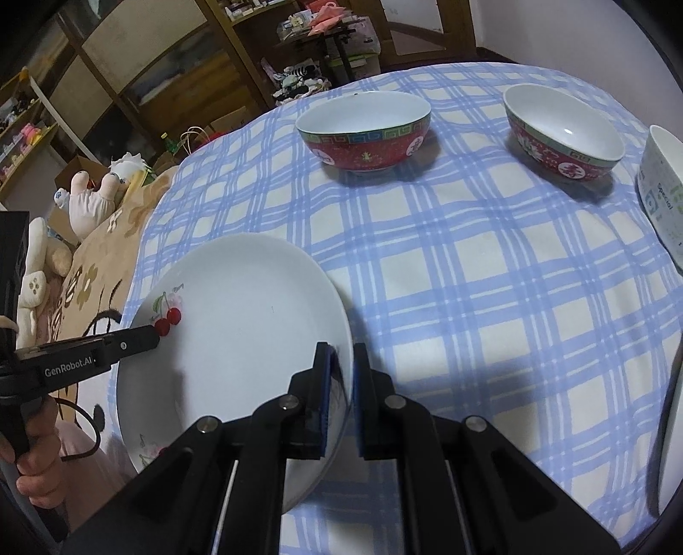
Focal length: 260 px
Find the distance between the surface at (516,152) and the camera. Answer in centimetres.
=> 16.5 centimetres.
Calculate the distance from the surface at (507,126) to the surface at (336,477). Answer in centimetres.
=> 31.9 centimetres.
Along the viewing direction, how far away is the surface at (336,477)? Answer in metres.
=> 0.120 metres.
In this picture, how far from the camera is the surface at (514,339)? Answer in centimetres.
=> 12.0 centimetres.
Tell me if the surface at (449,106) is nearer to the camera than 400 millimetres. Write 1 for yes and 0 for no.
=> 1
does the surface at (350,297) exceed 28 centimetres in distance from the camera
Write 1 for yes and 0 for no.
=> 0
